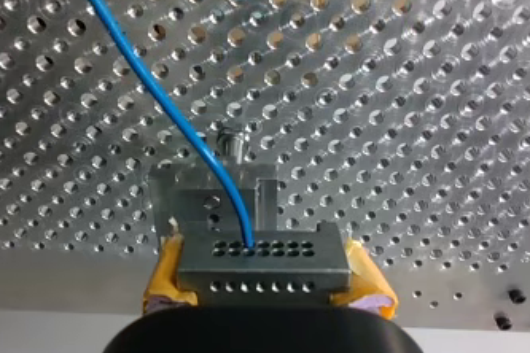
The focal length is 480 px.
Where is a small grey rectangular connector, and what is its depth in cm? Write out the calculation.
Location: (288, 272)
Edges: (178, 271), (346, 262)
Apparent size = √((346 − 178)² + (271 − 262)²) = 168 px
Real size ≈ 4.0 cm
Distance from the camera = focal length × real size ÷ apparent size = 480 × 4.0 ÷ 168 = 11.4 cm
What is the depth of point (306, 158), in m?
0.289
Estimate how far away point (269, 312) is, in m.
0.084
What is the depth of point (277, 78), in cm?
26.0
